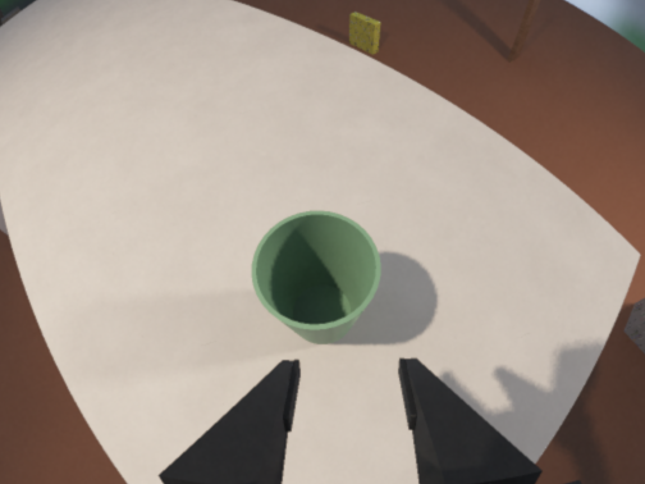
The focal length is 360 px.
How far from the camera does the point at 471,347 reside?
282 millimetres

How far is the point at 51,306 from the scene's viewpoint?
31.4 cm

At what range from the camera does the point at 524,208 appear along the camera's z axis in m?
0.347

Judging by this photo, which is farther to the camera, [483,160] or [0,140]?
[0,140]

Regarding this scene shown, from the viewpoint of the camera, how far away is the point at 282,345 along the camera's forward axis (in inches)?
11.48

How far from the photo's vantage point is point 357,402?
0.875 feet

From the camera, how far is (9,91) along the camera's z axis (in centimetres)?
55.5

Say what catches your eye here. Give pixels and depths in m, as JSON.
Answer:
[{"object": "cup", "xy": [316, 274], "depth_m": 0.296}]

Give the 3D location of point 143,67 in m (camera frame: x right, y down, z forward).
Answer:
(-0.299, -0.295, 0.504)

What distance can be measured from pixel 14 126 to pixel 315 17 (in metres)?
2.336

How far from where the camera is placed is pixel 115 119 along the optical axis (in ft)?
1.456

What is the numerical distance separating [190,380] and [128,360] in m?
0.067

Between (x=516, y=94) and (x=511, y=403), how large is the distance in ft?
7.044

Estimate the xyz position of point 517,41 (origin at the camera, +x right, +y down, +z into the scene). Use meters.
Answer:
(1.243, -1.325, 1.847)

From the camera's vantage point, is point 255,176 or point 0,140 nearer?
point 255,176

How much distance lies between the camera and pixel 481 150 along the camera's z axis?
386 mm

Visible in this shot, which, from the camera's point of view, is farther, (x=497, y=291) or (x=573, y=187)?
(x=573, y=187)

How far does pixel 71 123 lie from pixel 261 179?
36.8cm
